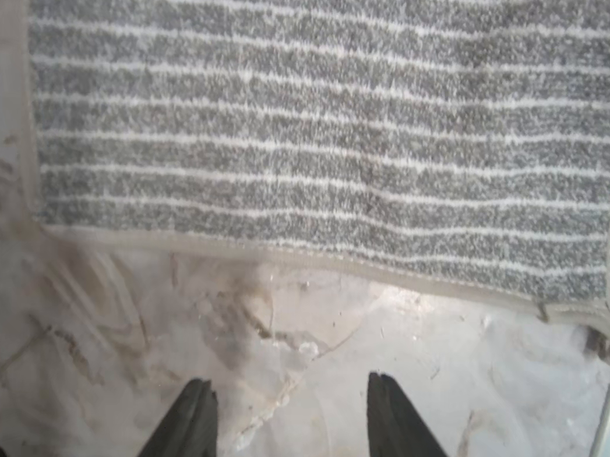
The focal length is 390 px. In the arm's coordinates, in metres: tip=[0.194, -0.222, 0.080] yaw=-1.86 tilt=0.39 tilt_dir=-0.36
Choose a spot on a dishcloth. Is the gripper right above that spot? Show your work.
Dishcloth: pixel (345, 55)
Going straight down, the gripper lands at: (290, 289)
Error right in the picture: about 0.022 m
Error up in the picture: about 0.088 m
Picture right, in the arm's axes = (cos(yaw), sin(yaw)) = (cos(-1.86), sin(-1.86)) = (-0.285, -0.958)
Picture up, in the arm's axes = (-sin(yaw), cos(yaw)) = (0.958, -0.285)
Move = error right * picture right + error up * picture up = 0.022 * (-0.285, -0.958) + 0.088 * (0.958, -0.285) = (0.078, -0.046) m
Target = tip + move = (0.194, -0.222) + (0.078, -0.046) = (0.272, -0.268) m
Distance to move = sqrt(0.078^2 + (-0.046)^2) = 0.091 m
Lined up (within 0.02 m)? 0.091 >= 0.02, so no
